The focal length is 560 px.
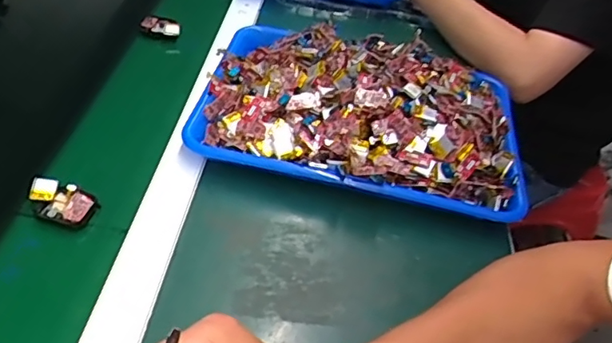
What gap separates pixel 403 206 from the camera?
533 mm

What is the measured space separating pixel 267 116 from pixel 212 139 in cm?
5.9

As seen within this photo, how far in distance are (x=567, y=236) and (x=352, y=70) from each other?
2.139ft

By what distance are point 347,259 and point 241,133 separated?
159 mm

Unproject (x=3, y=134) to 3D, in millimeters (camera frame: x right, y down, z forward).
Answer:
(-826, -101, 1539)

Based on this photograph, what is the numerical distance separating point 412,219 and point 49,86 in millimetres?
1471

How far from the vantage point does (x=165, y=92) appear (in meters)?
0.70

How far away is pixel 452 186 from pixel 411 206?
4.2 centimetres

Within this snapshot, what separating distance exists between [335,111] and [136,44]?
297 mm

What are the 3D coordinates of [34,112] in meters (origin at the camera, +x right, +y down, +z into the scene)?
(-0.775, -0.170, 1.611)

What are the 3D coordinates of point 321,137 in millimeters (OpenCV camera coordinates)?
(15, -32, 533)

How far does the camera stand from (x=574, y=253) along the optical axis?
0.43 metres

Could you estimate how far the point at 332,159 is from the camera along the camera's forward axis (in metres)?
0.52

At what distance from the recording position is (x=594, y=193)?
1031 millimetres

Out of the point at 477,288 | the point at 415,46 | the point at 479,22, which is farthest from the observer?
the point at 479,22

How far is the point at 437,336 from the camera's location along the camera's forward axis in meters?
0.36

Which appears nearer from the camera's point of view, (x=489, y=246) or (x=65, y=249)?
(x=65, y=249)

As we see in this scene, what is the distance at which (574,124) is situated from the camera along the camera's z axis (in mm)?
837

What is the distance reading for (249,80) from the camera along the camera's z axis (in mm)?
590

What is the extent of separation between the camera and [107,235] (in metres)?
0.47

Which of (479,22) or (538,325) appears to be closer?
(538,325)

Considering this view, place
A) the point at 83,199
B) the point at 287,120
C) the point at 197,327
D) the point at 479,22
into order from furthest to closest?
the point at 479,22
the point at 287,120
the point at 83,199
the point at 197,327

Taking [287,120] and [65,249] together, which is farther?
[287,120]
